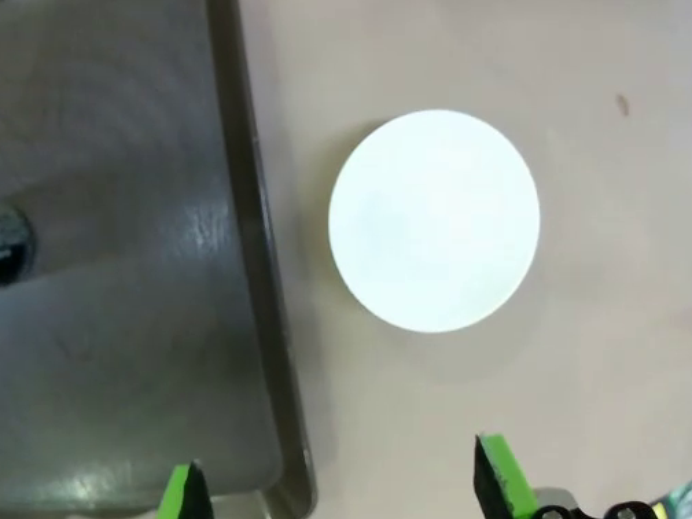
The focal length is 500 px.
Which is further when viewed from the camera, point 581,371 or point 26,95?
point 581,371

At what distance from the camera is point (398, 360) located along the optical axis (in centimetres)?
28.9

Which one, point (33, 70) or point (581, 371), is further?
point (581, 371)

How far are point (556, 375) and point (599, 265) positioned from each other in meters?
0.08

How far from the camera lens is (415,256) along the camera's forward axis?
0.807 feet

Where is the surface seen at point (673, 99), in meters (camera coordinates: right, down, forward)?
(0.237, -0.115, 0.291)

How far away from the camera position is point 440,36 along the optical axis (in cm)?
25.6

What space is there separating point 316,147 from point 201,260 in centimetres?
8.5

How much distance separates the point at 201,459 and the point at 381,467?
11.4 cm

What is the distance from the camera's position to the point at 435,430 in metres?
0.30

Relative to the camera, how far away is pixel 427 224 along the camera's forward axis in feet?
0.81

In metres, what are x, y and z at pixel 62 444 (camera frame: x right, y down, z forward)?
(-0.172, 0.113, 0.255)

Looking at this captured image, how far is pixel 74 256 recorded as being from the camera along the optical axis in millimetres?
242

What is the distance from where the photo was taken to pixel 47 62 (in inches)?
8.68

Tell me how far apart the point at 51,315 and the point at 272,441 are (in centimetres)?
15.1

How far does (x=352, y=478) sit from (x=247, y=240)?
16.5 cm

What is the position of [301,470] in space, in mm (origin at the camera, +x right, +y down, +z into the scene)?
(-25, 126, 279)

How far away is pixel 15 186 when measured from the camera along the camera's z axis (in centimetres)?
22.8

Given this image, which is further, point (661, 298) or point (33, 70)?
point (661, 298)

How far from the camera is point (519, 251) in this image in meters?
0.25

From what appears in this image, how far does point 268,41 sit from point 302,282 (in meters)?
0.13
